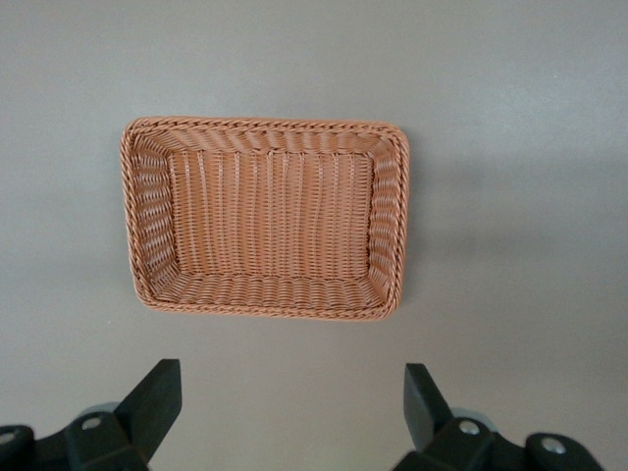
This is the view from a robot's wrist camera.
### Check which of the brown wicker basket at pixel (264,126) and pixel (409,235) is farther from the camera. Reply in plain English.
That would be pixel (409,235).

### How far away does pixel (268,177) sit from the point where this was shot? Reply in plain English.
Estimated at 51 cm.

### Let me know the depth of pixel (97,18). Reply in plain English.
Close to 48 cm.

### the depth at pixel (570,183)? Reply in plain English.
50 cm.

### Given 80 cm, is pixel (452,156) nearer the camera than that?
yes

